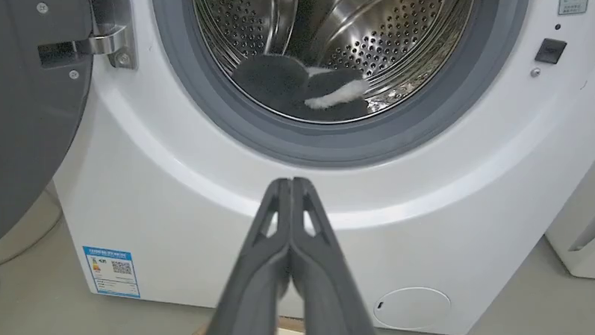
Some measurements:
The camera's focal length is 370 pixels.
From where the picture was taken, pixel (135, 310) is about 59.8 cm away.
The camera sees pixel (571, 66) at a depth of 34.7 cm.
The camera is separated from pixel (469, 176) by 42.3 cm.
Pixel (460, 294) and pixel (469, 176) sit about 20.8 cm from each other.
